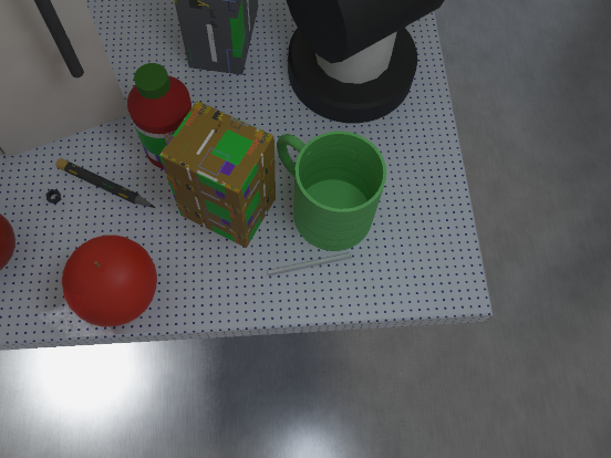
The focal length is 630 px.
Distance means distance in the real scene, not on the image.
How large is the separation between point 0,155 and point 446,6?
61.71 inches

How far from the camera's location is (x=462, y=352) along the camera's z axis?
4.929 ft

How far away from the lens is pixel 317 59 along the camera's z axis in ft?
2.207

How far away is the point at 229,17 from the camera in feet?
2.034

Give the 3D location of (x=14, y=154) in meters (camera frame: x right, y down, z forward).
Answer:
(-0.305, -0.078, 0.654)

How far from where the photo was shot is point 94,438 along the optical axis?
1.400 m

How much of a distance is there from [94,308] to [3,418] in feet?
3.507

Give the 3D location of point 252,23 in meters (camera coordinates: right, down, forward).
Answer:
(-0.061, -0.236, 0.722)

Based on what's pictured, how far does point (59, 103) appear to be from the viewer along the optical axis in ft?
2.019

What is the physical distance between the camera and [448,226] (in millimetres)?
643

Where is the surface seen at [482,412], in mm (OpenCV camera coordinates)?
(399, 414, 1451)

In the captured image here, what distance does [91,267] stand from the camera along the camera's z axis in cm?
53.4

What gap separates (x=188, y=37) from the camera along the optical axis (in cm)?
65.7

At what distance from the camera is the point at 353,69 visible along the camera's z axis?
64.2cm

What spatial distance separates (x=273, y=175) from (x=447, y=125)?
0.704 feet
